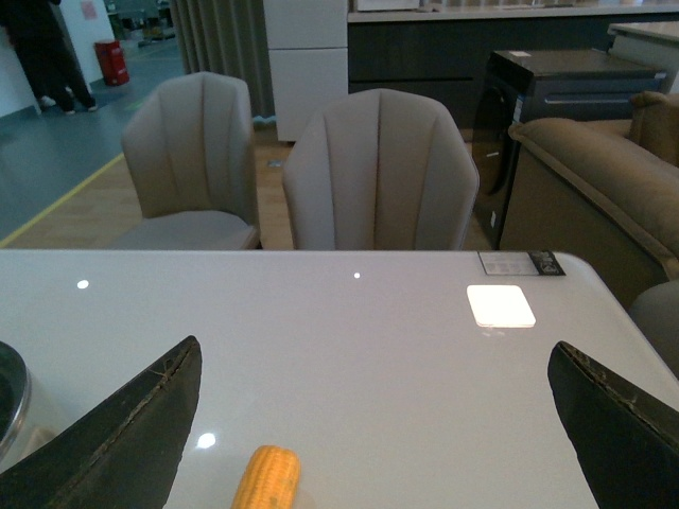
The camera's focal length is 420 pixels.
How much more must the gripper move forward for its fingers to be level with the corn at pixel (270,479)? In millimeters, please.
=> 144
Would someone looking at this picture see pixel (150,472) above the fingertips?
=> no
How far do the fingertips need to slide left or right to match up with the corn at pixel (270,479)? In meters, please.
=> left by 0.069
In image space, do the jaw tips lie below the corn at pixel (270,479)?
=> no
